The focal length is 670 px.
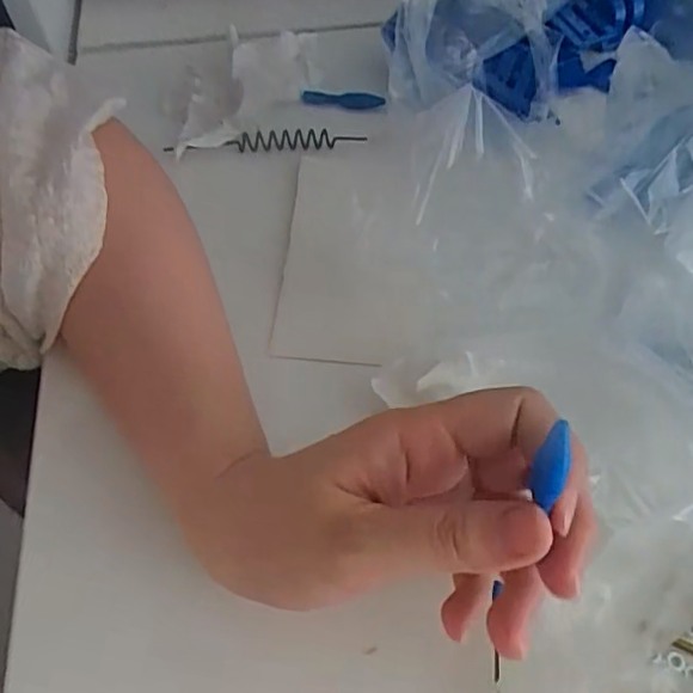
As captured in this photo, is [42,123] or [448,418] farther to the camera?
[42,123]

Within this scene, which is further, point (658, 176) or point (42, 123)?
point (658, 176)

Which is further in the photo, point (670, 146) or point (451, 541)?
point (670, 146)

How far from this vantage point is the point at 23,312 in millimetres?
309

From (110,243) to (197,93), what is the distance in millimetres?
162

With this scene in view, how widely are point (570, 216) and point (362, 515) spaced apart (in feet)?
0.638

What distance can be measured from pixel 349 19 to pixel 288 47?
0.075m

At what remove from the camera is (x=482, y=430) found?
214 mm

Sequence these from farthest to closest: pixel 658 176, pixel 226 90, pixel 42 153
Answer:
pixel 226 90
pixel 658 176
pixel 42 153

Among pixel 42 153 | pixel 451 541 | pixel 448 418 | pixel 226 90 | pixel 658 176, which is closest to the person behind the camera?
pixel 451 541

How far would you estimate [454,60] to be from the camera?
1.267ft

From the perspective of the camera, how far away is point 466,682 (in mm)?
251

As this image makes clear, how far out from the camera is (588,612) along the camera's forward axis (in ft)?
0.822

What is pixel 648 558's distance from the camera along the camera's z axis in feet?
0.804

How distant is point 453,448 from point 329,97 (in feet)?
0.956

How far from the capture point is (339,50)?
0.469 meters

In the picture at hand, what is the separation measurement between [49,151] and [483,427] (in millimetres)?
206

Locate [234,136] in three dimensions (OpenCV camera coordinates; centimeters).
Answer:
(-6.8, -12.8, 40.6)

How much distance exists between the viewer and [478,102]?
0.281 meters

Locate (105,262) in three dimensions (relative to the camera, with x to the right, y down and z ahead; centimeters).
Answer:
(-10.4, -3.6, 28.7)

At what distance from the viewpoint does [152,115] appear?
0.424 meters

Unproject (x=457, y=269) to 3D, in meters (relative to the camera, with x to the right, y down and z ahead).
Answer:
(0.055, -0.038, 0.332)

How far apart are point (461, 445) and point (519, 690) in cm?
10.9
